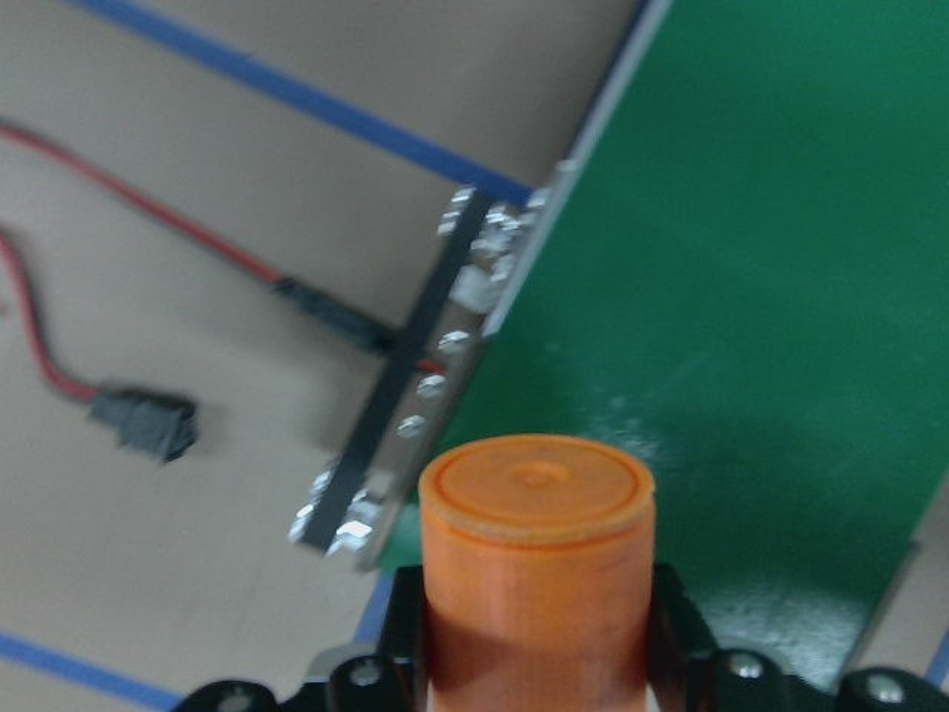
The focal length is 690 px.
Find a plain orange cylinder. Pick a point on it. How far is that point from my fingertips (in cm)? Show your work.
Where the fingertips would meet: at (531, 605), depth ~ 16.0 cm
Plain orange cylinder: at (539, 522), depth ~ 11.8 cm
Forward = object depth - fingertip depth = 11.8 - 16.0 = -4.2 cm
Right of the fingertips ~ -0.2 cm
Down from the fingertips ~ -2.9 cm
Total distance = sqrt(forward**2 + right**2 + down**2) = sqrt((-4.2)**2 + (-0.2)**2 + (-2.9)**2) = 5.1 cm
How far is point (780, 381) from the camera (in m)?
0.21
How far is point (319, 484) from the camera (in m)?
0.28
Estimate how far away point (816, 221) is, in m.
0.21
